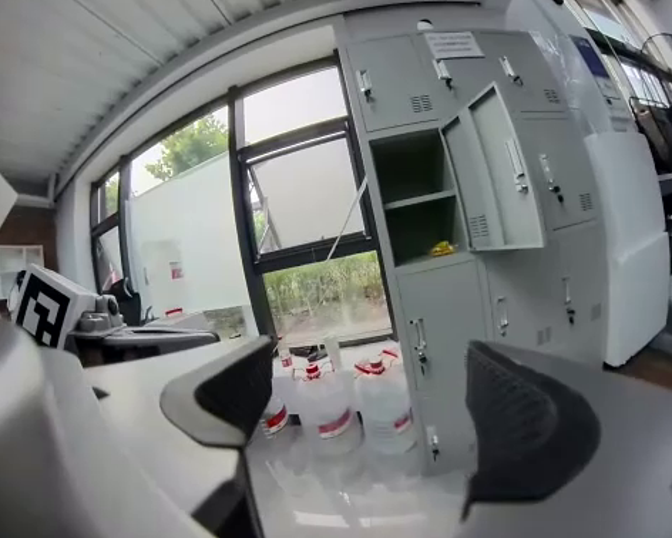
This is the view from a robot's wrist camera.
1. How far back from the lens is pixel 379,148? [cm] Reply in plain English.
Its depth is about 66.6 cm.
2. How far back from the lens is pixel 295,90? [cm] Reply in plain English.
Its depth is about 137.6 cm.
3. How far back from the lens is pixel 299,212? [cm] Reply in plain English.
Its depth is about 150.2 cm.
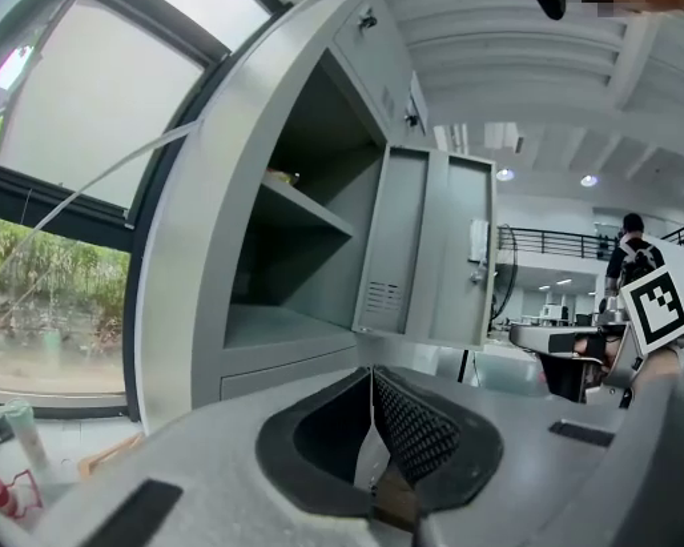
4. How far back from the lens is pixel 377,268? [cm] Reply in plain English.
Its depth is about 39.1 cm.
5. How far back from the lens is pixel 481,232? [cm] Reply in plain English.
Its depth is about 34.8 cm.
6. How far back from the lens is pixel 189,221? [cm] Reply in plain English.
Its depth is about 19.8 cm.
